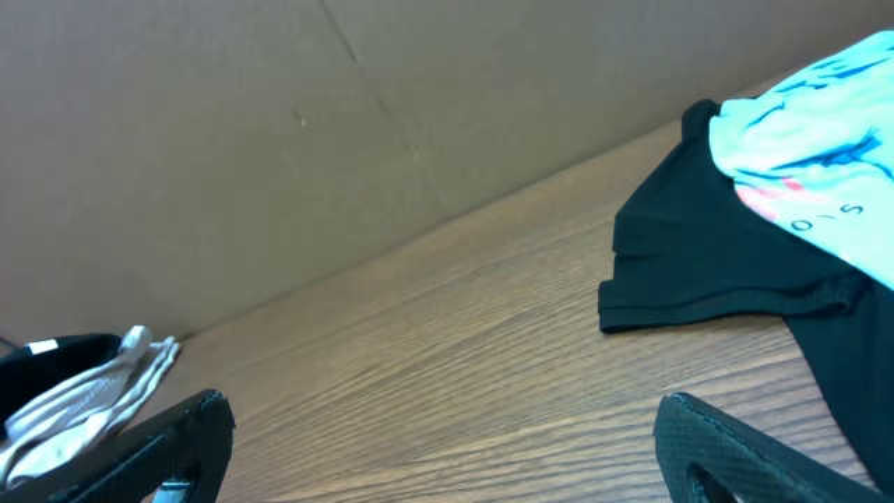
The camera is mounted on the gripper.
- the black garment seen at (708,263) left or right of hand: right
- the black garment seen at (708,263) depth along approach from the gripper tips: 8.7in
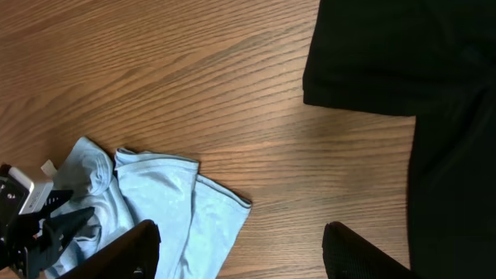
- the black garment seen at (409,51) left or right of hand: right
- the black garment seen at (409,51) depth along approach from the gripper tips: 7.5in
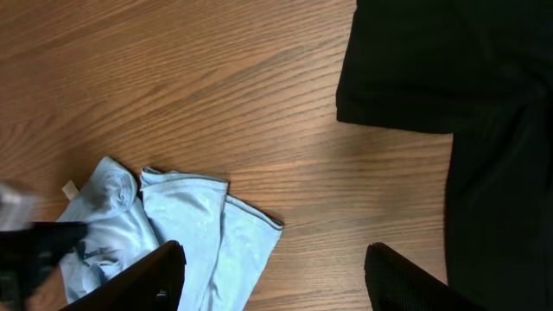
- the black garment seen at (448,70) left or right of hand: right
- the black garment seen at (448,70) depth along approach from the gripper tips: 7.5in
